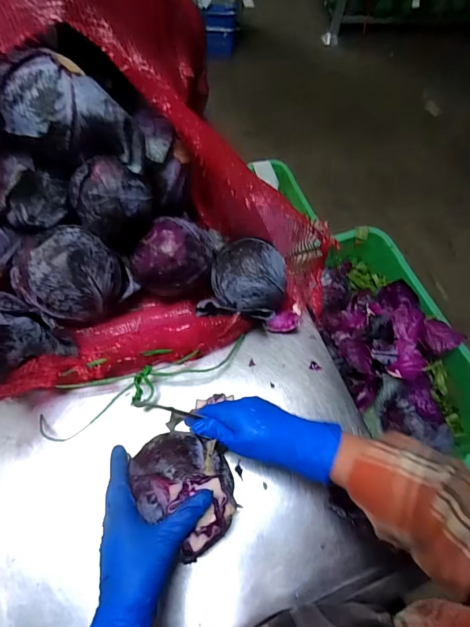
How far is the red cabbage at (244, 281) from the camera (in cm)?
52.9
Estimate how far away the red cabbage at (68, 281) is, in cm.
50.1
